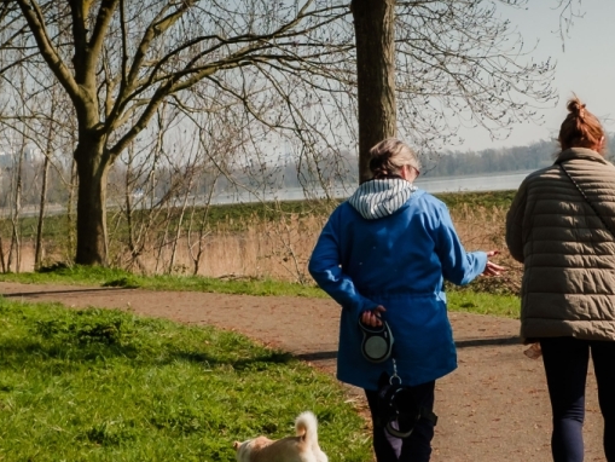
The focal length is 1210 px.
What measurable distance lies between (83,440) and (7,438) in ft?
1.47

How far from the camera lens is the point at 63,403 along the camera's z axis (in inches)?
335

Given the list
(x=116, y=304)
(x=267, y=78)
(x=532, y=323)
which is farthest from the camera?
(x=267, y=78)

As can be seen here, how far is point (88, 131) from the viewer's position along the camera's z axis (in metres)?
21.4

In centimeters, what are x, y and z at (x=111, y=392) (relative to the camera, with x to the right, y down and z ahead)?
(-143, 118, 902)

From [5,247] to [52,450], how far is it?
105ft

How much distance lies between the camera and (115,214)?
97.6 feet

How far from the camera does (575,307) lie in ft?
18.0

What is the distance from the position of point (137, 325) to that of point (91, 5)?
11047 mm

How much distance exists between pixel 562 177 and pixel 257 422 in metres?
3.42

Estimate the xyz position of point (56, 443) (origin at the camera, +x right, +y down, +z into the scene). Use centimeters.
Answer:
(-149, 126, 733)

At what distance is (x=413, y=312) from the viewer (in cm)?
557

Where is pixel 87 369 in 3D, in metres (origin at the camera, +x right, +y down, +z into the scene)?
(-1.79, 1.12, 10.03)

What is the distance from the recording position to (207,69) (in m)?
21.5

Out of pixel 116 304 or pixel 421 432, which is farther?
pixel 116 304

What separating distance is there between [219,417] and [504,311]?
725 centimetres

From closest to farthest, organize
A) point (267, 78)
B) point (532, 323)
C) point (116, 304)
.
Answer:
1. point (532, 323)
2. point (116, 304)
3. point (267, 78)

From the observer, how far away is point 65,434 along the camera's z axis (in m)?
7.55

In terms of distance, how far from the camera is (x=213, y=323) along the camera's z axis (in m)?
13.8

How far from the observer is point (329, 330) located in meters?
13.4

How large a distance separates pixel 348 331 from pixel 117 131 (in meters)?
18.3

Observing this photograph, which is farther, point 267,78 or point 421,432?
point 267,78
